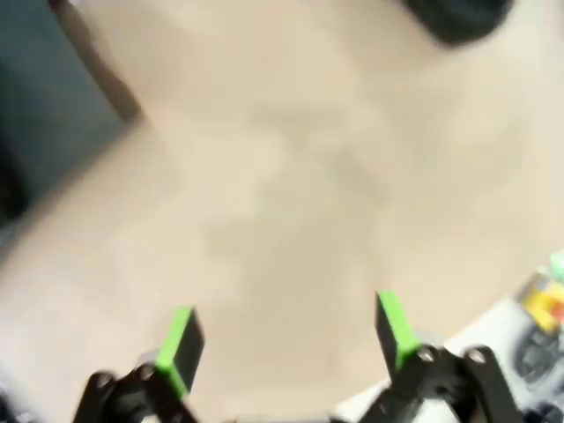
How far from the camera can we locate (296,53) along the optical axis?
27.5 cm

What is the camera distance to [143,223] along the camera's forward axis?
0.989 feet

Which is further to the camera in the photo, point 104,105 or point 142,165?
point 142,165

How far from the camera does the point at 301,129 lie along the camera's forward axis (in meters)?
0.29

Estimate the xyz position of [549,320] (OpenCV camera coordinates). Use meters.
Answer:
(0.479, 0.187, 0.410)

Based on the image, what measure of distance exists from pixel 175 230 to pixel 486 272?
0.34 meters

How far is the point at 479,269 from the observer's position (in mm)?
314

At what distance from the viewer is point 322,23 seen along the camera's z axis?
0.883 ft

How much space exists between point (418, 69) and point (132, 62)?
0.942ft

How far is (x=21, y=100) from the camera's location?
0.20m

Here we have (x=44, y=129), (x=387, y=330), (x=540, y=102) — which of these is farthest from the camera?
(x=540, y=102)

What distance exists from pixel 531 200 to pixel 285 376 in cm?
35.8

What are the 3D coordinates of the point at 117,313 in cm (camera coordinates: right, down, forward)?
(-18.9, 11.0, 32.0)

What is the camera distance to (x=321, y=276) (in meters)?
0.31

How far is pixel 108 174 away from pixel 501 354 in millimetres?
731

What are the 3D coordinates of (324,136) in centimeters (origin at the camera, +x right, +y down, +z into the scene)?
(3.8, -7.4, 28.8)

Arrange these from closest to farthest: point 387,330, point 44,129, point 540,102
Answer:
1. point 387,330
2. point 44,129
3. point 540,102

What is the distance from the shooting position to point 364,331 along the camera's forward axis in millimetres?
326

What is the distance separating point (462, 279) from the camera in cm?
31.6

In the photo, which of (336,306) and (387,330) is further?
(336,306)

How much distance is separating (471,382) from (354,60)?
282mm

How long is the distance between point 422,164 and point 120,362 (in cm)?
41.4
